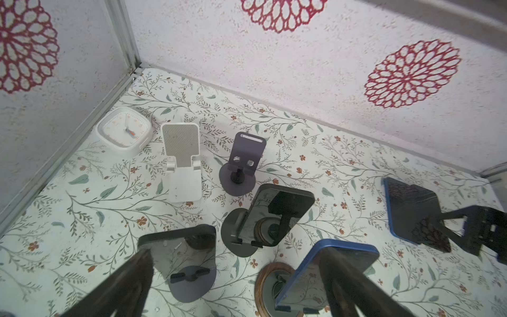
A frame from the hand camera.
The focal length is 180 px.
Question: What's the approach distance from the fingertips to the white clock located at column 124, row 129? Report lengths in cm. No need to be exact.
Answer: 31 cm

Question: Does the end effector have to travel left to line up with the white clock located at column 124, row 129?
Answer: yes

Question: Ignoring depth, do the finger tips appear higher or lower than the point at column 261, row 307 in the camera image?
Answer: higher

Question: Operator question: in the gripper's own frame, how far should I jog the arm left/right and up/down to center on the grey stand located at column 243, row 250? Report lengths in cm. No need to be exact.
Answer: 1 cm to the right, 21 cm down

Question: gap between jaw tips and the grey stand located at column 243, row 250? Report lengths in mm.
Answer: 270 mm

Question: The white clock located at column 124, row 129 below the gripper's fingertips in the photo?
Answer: no

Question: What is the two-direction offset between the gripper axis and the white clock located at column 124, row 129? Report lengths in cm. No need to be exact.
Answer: 25 cm to the left, 4 cm down

